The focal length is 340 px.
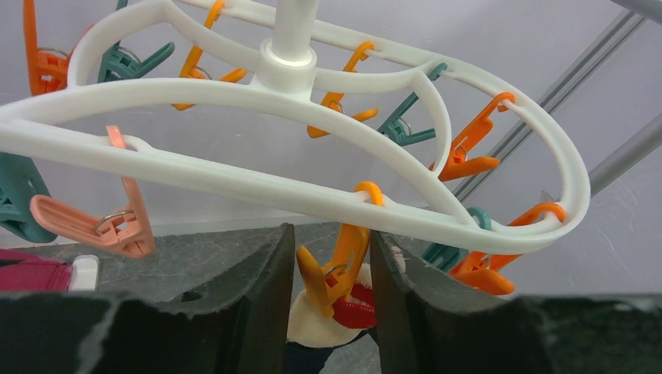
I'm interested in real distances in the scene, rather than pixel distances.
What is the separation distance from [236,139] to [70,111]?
0.397m

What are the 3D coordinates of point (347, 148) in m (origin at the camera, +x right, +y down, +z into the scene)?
(0.020, -0.071, 0.604)

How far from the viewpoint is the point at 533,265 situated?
2.362 feet

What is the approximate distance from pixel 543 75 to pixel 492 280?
0.623 meters

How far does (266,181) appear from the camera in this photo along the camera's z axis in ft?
0.370

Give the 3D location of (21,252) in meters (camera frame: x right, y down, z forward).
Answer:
(-0.420, 0.086, 0.446)

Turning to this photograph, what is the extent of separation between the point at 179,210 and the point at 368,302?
498 mm

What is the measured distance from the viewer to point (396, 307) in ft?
0.261

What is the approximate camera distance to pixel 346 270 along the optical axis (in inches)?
5.55

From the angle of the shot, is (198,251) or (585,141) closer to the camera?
(198,251)

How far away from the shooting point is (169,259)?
0.536 meters

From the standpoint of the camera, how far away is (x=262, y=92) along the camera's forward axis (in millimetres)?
135

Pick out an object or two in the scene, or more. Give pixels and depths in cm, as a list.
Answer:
- cuff (354,305): 15.5 cm

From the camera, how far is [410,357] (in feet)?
0.219

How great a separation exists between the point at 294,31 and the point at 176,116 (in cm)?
36.9

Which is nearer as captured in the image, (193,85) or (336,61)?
(193,85)

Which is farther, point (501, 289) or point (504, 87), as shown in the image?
point (504, 87)

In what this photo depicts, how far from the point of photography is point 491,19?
49.3cm
